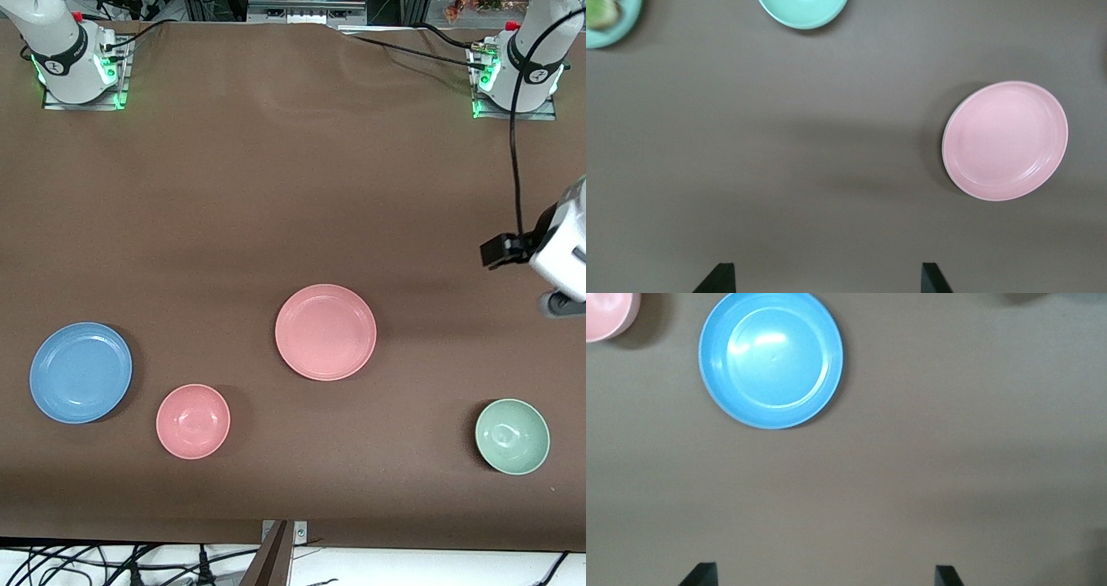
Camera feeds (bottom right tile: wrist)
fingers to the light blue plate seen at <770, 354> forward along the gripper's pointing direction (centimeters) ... 38
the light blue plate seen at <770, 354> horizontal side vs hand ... left
